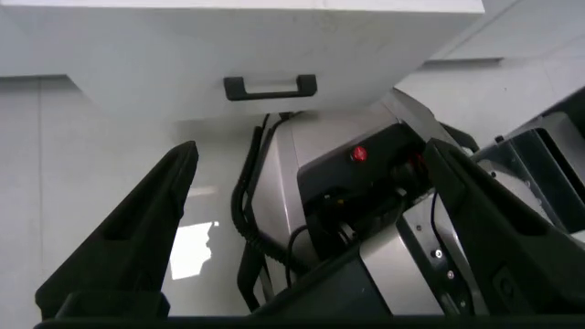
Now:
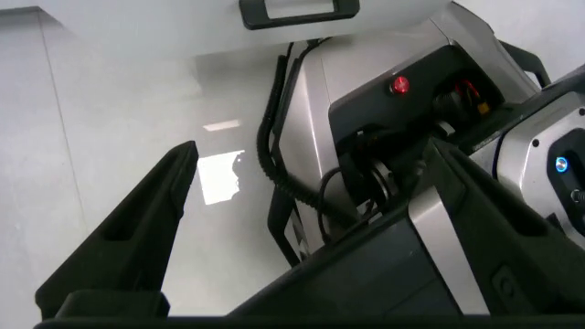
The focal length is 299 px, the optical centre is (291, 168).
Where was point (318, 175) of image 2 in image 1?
[287, 233]
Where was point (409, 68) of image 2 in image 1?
[367, 140]
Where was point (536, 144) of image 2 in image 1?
hidden
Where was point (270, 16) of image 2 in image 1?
[247, 92]
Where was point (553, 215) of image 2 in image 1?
hidden
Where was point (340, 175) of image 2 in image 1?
[307, 232]
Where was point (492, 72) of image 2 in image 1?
hidden
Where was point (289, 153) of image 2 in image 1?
[260, 211]
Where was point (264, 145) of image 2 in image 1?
[238, 205]
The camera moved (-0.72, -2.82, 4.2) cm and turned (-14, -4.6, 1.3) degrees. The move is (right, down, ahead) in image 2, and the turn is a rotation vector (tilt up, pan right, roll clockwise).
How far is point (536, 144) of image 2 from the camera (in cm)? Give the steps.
Same point in image 1: hidden, so can't triangulate
Depth ~ 27.2 cm
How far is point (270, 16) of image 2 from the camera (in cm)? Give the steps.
Same point in image 1: (247, 92)
Lens distortion: small
With the camera's turn undone = (247, 92) rotated by (14, 4.6, -1.3) degrees = (266, 9)
Parallax in y = 9 - 16 = -7 px, too small to triangulate
Depth ~ 24.6 cm
